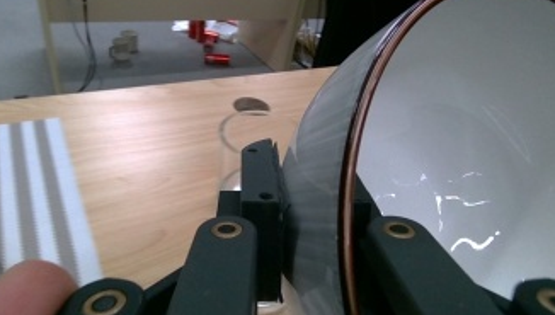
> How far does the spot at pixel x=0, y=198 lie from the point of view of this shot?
Somewhere near 29.7 centimetres.
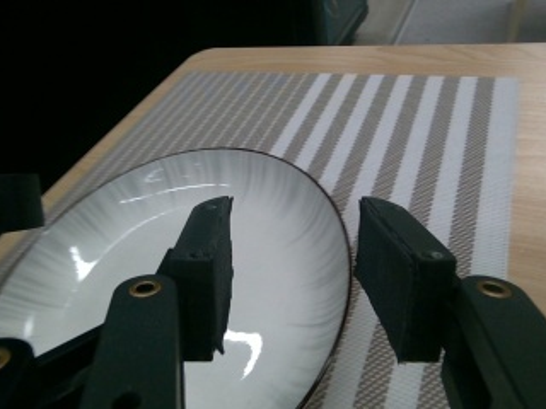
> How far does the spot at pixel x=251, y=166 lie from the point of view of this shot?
Somewhere near 21.6 centimetres.
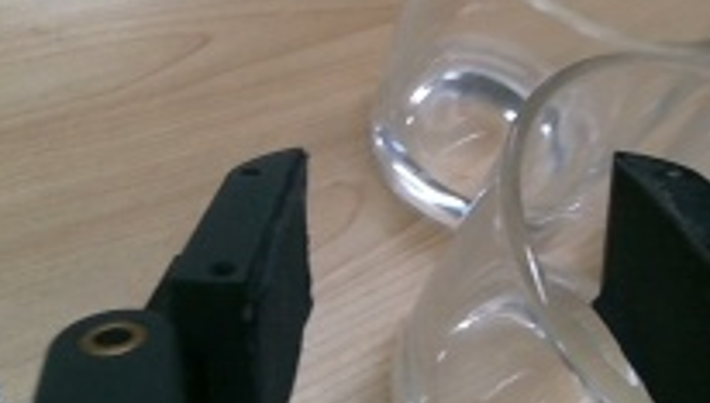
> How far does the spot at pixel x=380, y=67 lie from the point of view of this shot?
Somewhere near 23.0 centimetres.
